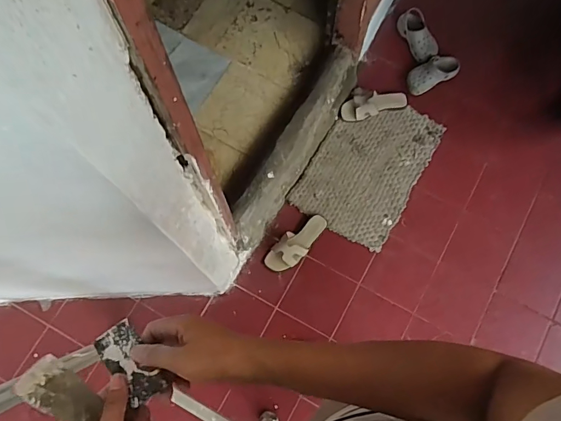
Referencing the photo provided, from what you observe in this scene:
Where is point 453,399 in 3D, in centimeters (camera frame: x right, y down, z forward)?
(15.3, 16.8, 36.4)

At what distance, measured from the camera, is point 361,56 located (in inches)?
69.21

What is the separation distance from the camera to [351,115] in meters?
1.623

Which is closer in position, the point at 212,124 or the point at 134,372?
the point at 134,372

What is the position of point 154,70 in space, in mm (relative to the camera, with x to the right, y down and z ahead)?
(-144, -159, 516)

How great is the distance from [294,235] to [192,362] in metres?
1.009

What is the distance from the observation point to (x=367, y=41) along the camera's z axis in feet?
5.734

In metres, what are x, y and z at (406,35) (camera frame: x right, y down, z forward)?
(0.503, -0.689, 1.753)

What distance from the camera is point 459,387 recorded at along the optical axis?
365mm

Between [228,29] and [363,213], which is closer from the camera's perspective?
[363,213]

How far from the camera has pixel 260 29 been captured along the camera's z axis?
1.785 metres

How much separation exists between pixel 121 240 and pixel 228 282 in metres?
0.353

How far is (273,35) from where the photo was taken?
1776mm

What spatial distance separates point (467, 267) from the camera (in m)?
1.415

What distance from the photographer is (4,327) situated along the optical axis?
1384mm

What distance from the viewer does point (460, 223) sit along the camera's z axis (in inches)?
57.12

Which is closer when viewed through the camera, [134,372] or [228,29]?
[134,372]

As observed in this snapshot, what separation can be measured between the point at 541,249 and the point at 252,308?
1.007 meters

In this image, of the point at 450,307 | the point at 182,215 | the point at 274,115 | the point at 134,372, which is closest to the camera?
the point at 134,372

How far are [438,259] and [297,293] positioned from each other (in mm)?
492

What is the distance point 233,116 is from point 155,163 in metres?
1.060

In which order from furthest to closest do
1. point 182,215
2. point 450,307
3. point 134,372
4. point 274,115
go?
point 274,115 → point 450,307 → point 182,215 → point 134,372

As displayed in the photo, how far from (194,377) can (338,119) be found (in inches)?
53.24
